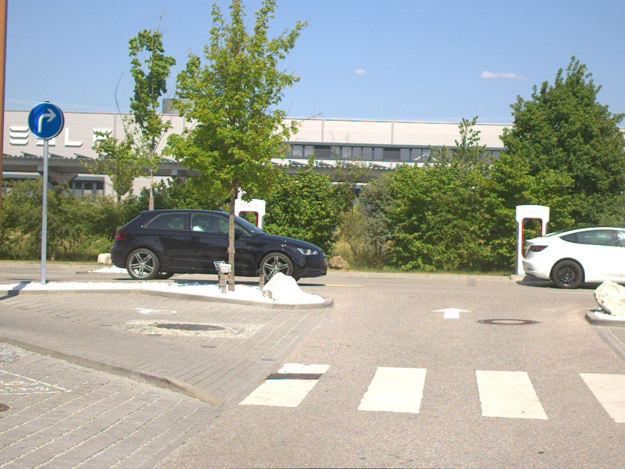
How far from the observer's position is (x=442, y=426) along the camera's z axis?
9.94 metres

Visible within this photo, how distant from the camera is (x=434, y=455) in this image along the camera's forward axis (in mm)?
8670

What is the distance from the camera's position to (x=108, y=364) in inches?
500

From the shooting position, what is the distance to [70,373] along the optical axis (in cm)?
1248

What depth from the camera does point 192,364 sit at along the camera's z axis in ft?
43.5

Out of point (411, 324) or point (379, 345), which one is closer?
point (379, 345)

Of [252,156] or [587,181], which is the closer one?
[252,156]

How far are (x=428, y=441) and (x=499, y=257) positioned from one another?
2601 centimetres

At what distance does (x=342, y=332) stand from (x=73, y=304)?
15.4ft

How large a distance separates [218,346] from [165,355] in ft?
4.89

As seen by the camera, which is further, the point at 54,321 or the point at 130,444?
the point at 54,321

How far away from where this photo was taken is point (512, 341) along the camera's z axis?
15.7 meters

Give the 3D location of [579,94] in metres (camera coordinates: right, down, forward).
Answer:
(7.51, -3.91, 37.60)

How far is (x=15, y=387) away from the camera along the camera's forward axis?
11.4 m

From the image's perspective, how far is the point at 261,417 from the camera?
10283mm

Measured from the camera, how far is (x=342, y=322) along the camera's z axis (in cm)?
1784

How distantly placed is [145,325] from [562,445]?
28.0 feet

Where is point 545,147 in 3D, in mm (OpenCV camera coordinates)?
(6481, -2415, 37093)

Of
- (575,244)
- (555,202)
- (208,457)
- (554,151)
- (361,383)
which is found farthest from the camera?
(554,151)

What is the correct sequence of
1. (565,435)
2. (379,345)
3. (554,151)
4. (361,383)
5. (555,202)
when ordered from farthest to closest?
(554,151), (555,202), (379,345), (361,383), (565,435)

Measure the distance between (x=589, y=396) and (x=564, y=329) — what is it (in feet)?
18.1

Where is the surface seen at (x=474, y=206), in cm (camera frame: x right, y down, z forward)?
(422, -73, 3490)

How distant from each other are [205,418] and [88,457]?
201 centimetres
